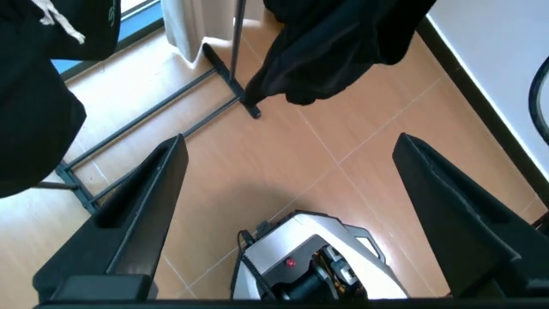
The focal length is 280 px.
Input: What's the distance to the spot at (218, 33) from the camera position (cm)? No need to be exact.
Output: Around 120 cm.
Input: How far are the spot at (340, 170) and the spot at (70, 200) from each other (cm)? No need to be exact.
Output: That's roughly 112 cm.
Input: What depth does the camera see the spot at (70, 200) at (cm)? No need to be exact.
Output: Close to 107 cm.
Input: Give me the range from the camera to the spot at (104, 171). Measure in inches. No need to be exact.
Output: 44 in or so.
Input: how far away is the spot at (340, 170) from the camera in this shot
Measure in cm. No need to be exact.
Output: About 130 cm.
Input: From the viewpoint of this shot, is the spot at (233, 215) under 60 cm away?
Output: No
